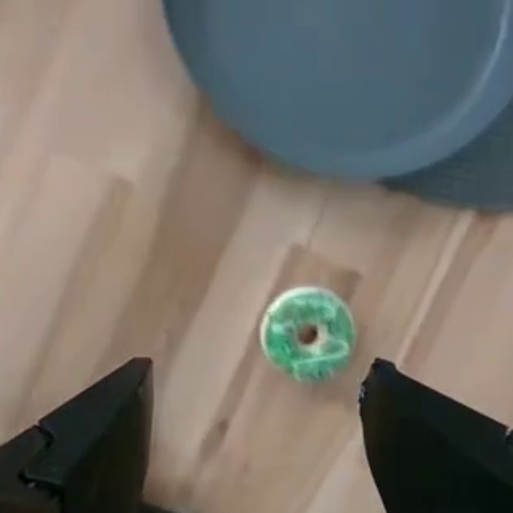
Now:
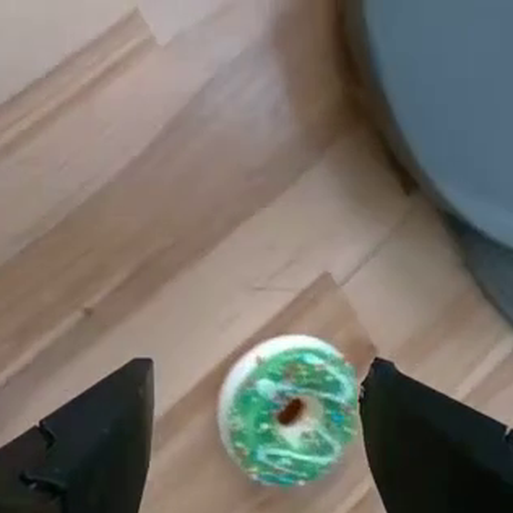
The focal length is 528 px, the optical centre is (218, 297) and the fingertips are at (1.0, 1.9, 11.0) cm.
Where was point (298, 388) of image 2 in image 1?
[297, 321]
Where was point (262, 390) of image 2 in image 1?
[275, 331]
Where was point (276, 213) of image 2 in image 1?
[246, 227]
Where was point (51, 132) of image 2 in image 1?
[112, 248]
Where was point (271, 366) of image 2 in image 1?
[276, 315]
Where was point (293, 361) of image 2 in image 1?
[288, 307]
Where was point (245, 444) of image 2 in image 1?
[282, 363]
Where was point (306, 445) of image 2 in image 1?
[323, 350]
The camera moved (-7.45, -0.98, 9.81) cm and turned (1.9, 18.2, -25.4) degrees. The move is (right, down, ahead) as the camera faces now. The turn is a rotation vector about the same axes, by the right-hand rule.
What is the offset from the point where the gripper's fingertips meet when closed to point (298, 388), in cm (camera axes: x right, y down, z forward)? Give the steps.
Match in image 1: (297, 321)
Lens distortion: small
With the camera's turn undone = (297, 321) rotated by (-1.9, -18.2, 25.4) degrees = (111, 333)
Parallax in x = 111 - 298 = -187 px
Pixels from centre = 111 - 218 = -107 px
Depth = (focal length × move right - pixels from centre × move ahead) / parallax = (528 × (-7.45) - (-107) × 9.81) / (-187) = (-3933.6 - (-1049.67)) / (-187) = -2883.93 / (-187) = 15.4 cm
Right of the camera = (x - centre x) × depth / focal length = (298 - 218) × 15.4 / 528 = 2.3 cm
Down from the camera = (y - centre y) × depth / focal length = (388 - 297) × 15.4 / 528 = 2.7 cm
From the fingertips = (right, down, depth) - fingertips = (2.3, 2.7, 15.4) - (1.0, 1.9, 11.0) = (1.3, 0.8, 4.4) cm
Would closing now pinch that exact spot? no
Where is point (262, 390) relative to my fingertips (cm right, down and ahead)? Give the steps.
Match in image 1: (275, 331)
Lens distortion: small
With the camera's turn undone = (275, 331) rotated by (-1.9, -18.2, 25.4) degrees = (86, 333)
Parallax in x = 86 - 262 = -176 px
Pixels from centre = 86 - 218 = -132 px
Depth = (focal length × move right - pixels from centre × move ahead) / parallax = (528 × (-7.45) - (-132) × 9.81) / (-176) = (-3933.6 - (-1294.92)) / (-176) = -2638.68 / (-176) = 15.0 cm
Right of the camera = (x - centre x) × depth / focal length = (262 - 218) × 15.0 / 528 = 1.2 cm
Down from the camera = (y - centre y) × depth / focal length = (390 - 297) × 15.0 / 528 = 2.6 cm
From the fingertips = (right, down, depth) - fingertips = (1.2, 2.6, 15.0) - (1.0, 1.9, 11.0) = (0.2, 0.7, 4.0) cm
Would closing now pinch that exact spot? no
